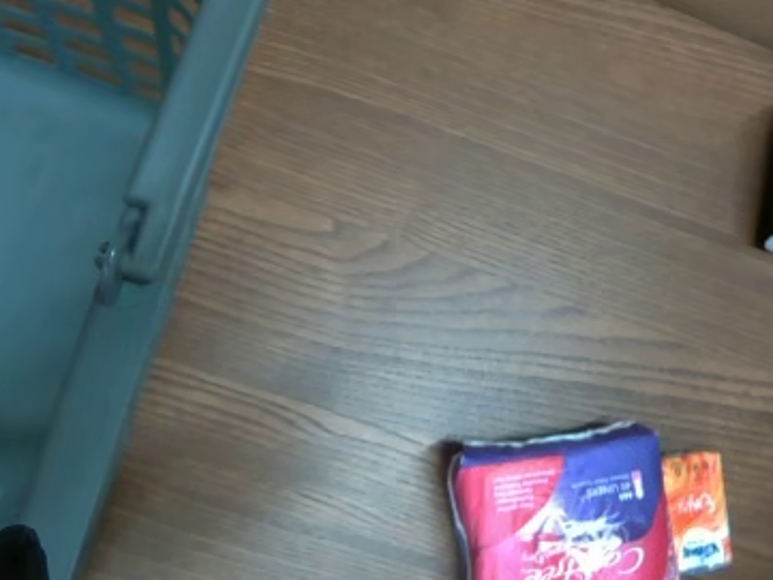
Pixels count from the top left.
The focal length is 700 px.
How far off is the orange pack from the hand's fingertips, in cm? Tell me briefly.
My estimate: 41.5 cm.
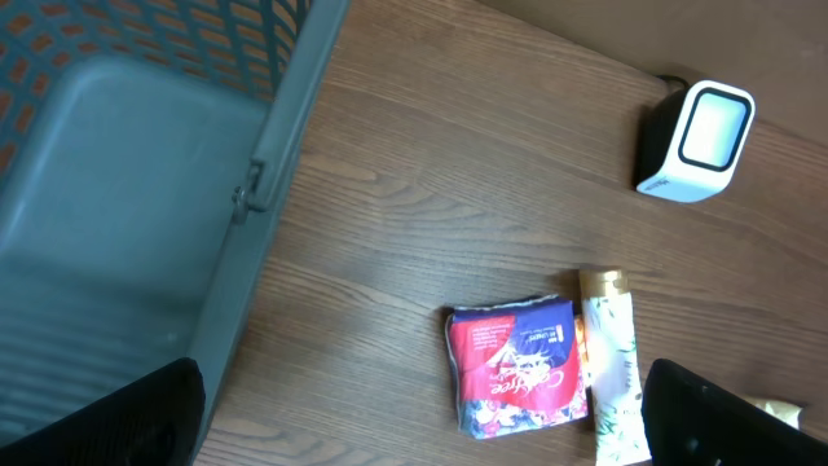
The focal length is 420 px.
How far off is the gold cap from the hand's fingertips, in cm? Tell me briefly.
My estimate: 39.7 cm.
